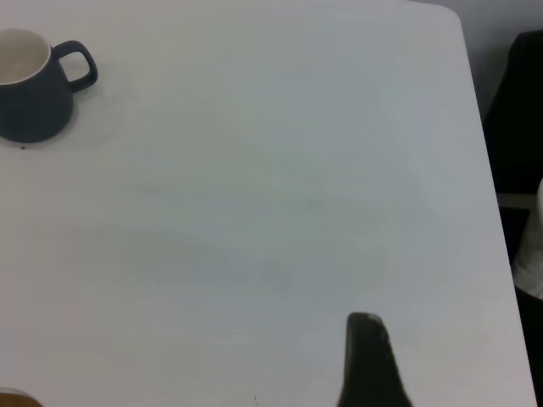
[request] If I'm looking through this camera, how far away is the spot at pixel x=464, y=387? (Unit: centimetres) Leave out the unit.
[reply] 45.5
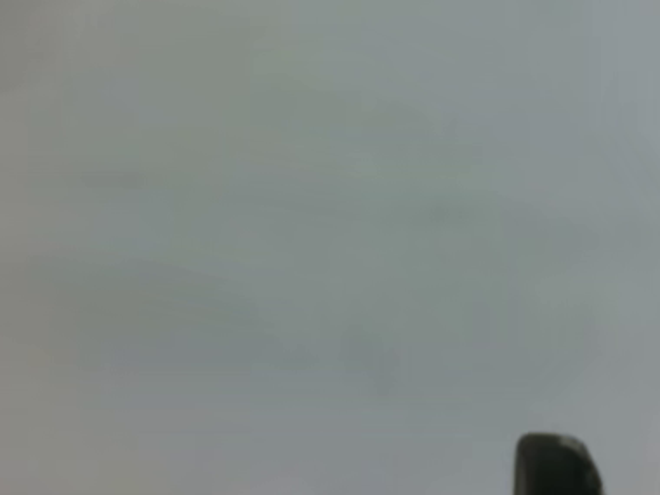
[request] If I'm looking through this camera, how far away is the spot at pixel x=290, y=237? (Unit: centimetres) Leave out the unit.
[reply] 52.0
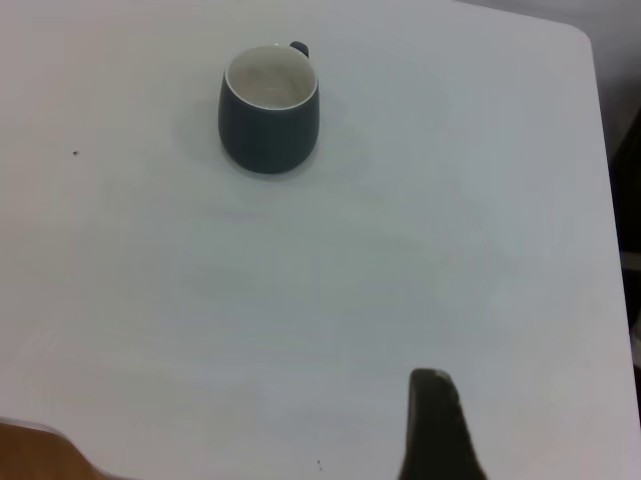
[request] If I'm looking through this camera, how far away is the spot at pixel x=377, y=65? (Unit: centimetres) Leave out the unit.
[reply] 64.9
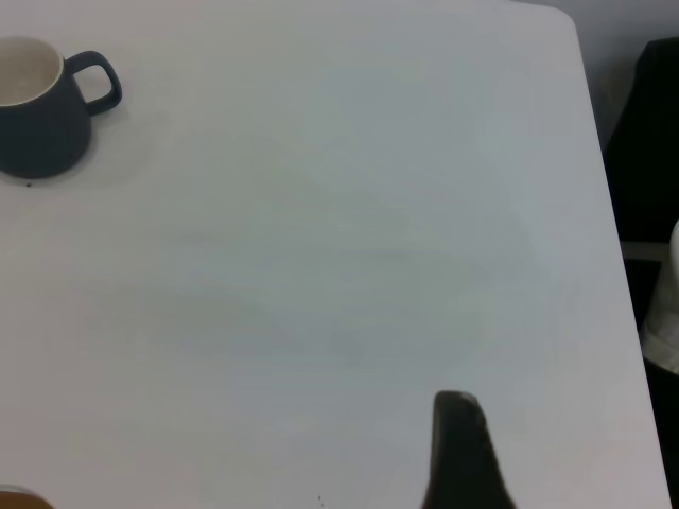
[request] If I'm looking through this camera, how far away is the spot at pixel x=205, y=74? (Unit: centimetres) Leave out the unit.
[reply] 61.7
